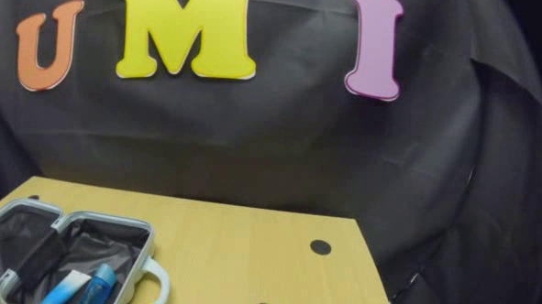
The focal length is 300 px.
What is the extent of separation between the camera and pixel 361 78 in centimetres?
71.9

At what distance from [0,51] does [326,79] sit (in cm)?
99.6

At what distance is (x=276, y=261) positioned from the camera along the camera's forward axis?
61.8 centimetres

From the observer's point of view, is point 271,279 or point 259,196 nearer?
point 271,279

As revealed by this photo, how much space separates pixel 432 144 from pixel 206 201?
2.248 ft

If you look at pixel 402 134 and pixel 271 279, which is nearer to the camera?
pixel 271 279

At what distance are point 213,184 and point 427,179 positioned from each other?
0.637m

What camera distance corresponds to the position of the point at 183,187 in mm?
827

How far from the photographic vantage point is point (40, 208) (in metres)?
0.552

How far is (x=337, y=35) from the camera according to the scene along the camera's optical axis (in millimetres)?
685

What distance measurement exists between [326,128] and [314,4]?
0.364 m

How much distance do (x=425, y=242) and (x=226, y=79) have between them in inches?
33.34

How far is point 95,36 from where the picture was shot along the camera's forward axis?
0.660m

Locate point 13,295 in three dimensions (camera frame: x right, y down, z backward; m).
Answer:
(-0.430, 0.256, -0.310)

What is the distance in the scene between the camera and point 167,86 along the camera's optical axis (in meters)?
0.724

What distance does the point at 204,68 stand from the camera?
0.714m

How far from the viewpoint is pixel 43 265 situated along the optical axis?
0.410 m

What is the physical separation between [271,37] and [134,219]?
566mm

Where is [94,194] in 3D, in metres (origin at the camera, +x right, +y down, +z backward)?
(-0.522, 0.126, -0.778)

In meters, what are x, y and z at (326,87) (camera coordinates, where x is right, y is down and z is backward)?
(0.143, -0.185, -0.729)
